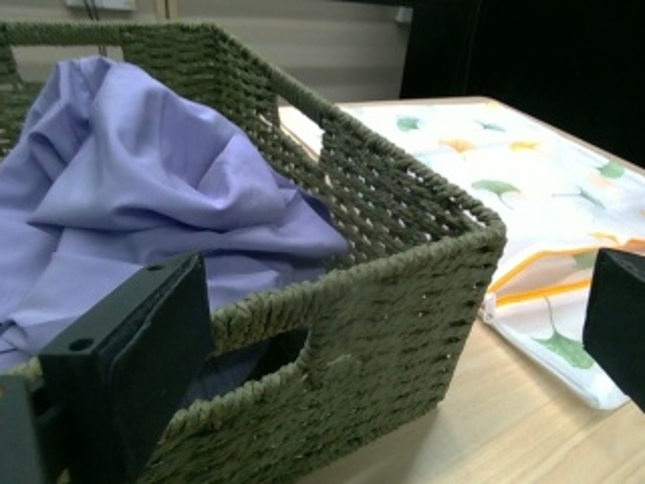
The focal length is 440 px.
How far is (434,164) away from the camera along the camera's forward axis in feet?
1.66

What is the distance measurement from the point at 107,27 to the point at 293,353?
0.33m

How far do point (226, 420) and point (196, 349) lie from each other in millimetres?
75

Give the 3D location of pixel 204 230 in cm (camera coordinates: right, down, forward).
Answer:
(-5.2, -0.5, 19.9)

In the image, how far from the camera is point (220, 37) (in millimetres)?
413

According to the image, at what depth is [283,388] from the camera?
16.1 cm

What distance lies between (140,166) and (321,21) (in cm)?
148.7

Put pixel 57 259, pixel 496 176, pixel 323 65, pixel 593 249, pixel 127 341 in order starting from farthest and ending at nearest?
1. pixel 323 65
2. pixel 496 176
3. pixel 593 249
4. pixel 57 259
5. pixel 127 341

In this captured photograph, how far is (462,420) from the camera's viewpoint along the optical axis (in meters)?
0.24

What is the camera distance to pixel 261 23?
1411 mm

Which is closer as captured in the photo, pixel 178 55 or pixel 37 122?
pixel 37 122

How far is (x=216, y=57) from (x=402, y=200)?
298mm

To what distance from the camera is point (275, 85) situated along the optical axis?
330 mm

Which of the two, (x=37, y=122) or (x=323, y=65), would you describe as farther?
(x=323, y=65)

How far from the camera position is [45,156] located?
227 millimetres

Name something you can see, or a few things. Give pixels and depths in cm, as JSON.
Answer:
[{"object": "crumpled lilac cloth", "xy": [117, 202], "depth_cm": 17.9}, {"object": "green woven basket", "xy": [402, 293], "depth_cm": 15.8}]

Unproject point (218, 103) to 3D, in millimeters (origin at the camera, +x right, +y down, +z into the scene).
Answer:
(-105, -142, 458)

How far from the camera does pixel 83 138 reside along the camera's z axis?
0.23 m
